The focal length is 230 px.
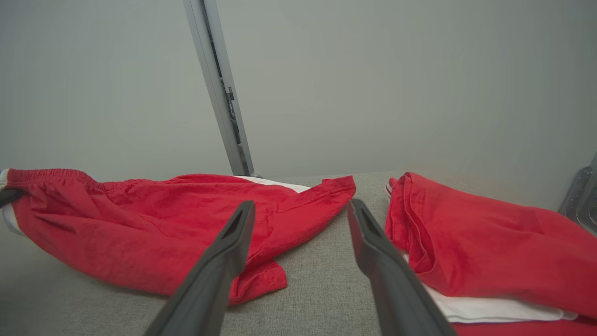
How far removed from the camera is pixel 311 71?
21.89 inches

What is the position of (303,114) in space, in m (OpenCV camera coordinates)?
(0.012, -0.190, 0.609)

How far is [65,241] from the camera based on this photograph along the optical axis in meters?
0.207

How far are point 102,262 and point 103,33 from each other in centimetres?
64.5

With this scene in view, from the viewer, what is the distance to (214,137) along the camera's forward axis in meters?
0.664

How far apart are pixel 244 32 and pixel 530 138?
0.755 meters

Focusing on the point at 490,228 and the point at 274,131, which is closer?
the point at 490,228

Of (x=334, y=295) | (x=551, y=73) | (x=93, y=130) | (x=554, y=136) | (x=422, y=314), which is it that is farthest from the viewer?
(x=93, y=130)

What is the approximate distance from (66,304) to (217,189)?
182 mm

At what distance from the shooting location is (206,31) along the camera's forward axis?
54.5cm

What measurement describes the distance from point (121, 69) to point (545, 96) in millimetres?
1055

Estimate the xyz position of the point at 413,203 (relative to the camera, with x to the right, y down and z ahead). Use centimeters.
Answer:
(11.7, 1.8, 23.5)

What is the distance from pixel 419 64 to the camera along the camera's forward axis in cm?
52.0

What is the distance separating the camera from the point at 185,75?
585 mm

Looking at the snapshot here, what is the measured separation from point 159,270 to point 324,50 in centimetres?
54.2

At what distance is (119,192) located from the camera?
0.844 ft

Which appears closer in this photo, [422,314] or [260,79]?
[422,314]

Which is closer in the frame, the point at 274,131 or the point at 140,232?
the point at 140,232

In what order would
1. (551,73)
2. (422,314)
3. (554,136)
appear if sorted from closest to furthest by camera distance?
(422,314)
(551,73)
(554,136)

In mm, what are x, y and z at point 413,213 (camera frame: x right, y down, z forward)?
(111, 26, 222)

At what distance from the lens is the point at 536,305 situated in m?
0.161

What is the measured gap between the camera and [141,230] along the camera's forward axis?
0.216 m

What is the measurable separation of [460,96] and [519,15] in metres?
0.184
